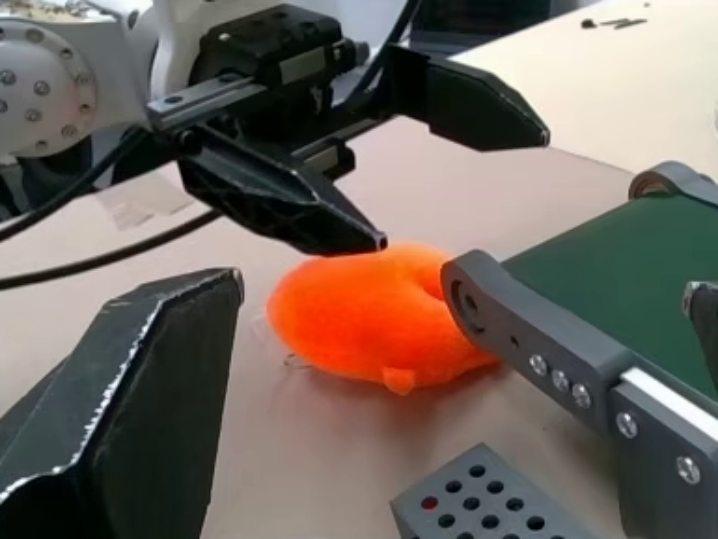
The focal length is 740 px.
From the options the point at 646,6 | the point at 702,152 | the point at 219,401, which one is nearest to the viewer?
the point at 219,401

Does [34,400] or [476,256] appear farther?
[476,256]

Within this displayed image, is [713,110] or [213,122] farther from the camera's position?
[713,110]

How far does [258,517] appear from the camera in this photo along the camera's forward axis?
28.4cm

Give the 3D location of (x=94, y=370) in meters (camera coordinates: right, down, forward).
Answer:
(-0.024, 0.009, 0.069)

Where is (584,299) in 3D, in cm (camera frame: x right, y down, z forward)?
(7.7, 1.0, 24.9)

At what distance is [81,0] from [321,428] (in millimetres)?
197

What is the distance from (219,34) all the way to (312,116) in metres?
0.040

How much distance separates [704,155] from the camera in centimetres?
45.5

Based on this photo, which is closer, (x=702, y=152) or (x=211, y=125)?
(x=211, y=125)

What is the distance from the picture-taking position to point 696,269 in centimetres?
24.9

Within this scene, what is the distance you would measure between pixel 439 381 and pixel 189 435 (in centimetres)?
23.8

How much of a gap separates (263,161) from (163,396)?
15.1 centimetres

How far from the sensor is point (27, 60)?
0.287 meters

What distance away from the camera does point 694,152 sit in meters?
0.465

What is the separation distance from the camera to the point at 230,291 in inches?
3.90

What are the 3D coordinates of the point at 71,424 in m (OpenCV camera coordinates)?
(-0.024, 0.013, 0.063)

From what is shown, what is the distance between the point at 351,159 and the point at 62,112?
11.8 centimetres

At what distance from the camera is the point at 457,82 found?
263 mm

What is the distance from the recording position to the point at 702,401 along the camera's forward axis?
0.624 feet

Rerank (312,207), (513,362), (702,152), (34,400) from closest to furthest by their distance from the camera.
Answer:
(34,400) < (312,207) < (513,362) < (702,152)

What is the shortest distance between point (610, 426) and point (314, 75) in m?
0.146

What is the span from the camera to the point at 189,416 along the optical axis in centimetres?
8.1
